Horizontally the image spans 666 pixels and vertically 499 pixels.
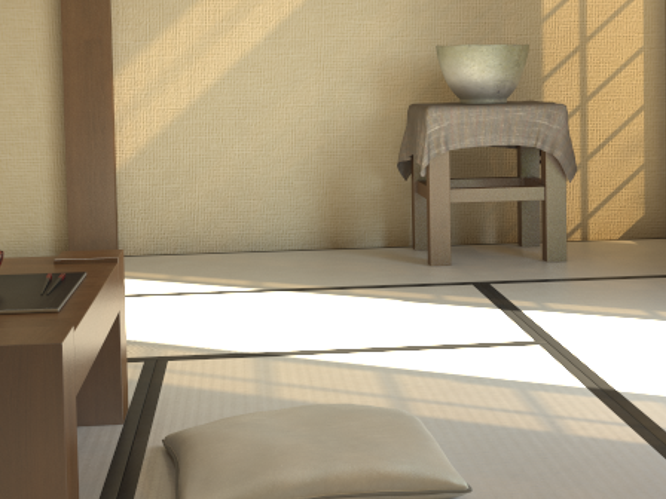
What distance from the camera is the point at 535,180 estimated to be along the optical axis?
5.16 meters

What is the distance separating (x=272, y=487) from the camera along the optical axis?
2.18 m

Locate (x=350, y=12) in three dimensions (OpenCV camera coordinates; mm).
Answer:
(70, -977, 5385)

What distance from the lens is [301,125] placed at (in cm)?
543

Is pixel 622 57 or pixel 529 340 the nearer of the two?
pixel 529 340

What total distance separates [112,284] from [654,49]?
351cm

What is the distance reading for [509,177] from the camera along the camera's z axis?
533 centimetres

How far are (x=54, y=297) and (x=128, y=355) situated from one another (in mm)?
1197

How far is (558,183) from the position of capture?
488 centimetres

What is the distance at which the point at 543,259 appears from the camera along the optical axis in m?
4.97

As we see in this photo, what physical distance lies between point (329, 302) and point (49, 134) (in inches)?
69.3

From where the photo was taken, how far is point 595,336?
3552 mm

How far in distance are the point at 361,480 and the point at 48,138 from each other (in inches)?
137

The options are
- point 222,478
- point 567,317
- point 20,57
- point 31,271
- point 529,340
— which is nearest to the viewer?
point 222,478

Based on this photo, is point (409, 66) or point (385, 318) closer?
point (385, 318)

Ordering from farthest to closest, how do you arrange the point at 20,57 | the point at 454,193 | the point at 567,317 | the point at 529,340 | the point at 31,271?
the point at 20,57 → the point at 454,193 → the point at 567,317 → the point at 529,340 → the point at 31,271

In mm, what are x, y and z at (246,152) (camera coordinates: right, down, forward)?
(-357, -402, 5430)

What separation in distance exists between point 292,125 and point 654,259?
5.14ft

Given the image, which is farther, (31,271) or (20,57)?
(20,57)

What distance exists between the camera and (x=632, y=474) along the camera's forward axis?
7.73 feet

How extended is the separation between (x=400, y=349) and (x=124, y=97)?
2.34m

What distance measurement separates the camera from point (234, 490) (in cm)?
218

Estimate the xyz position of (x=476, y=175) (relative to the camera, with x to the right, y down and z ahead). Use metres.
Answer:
(0.60, -0.31, 5.51)
